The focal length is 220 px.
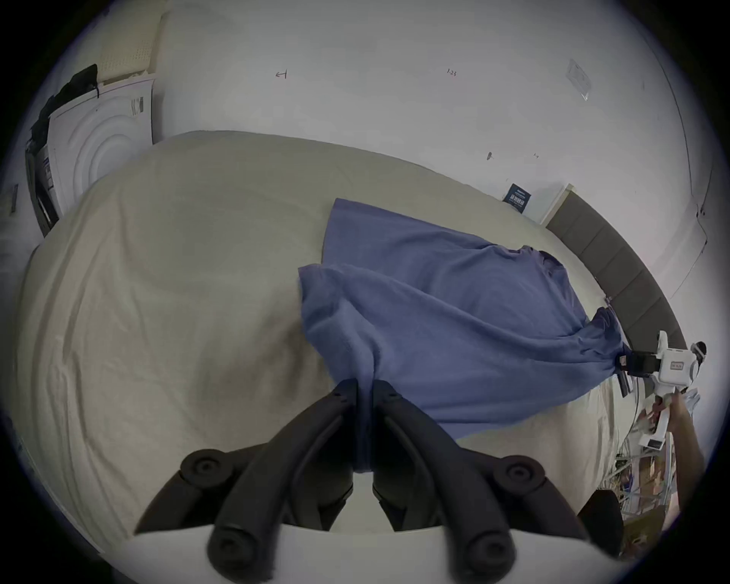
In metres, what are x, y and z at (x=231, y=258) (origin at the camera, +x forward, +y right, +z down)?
(0.207, -0.148, -0.038)

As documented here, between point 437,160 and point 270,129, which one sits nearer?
point 270,129

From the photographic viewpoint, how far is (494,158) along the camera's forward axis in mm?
794

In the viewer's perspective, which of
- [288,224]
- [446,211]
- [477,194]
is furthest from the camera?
[477,194]

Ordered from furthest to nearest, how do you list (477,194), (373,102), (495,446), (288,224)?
(477,194)
(373,102)
(288,224)
(495,446)

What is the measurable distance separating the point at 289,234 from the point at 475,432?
0.31 metres

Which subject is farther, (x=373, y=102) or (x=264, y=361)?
(x=373, y=102)

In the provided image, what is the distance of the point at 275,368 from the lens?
15.7 cm

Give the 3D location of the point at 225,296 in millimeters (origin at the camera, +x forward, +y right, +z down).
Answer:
(179, -134, 4)

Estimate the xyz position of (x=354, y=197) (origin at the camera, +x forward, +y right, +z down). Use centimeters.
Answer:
(37.9, -2.1, -17.9)

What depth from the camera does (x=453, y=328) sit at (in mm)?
205

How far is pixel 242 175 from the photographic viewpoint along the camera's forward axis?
13.51 inches

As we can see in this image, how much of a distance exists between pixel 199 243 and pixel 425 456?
289mm

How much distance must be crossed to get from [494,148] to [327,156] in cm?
80.5

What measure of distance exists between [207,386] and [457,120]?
43.55 inches

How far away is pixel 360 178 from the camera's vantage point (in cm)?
46.8

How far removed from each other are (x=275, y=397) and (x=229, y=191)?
1.105 feet

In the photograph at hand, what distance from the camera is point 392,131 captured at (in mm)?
727

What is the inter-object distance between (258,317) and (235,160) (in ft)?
1.49

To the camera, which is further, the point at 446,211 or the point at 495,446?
the point at 446,211

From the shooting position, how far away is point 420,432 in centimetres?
6.4

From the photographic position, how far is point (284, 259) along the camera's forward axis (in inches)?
8.96

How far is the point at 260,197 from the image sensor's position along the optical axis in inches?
11.78
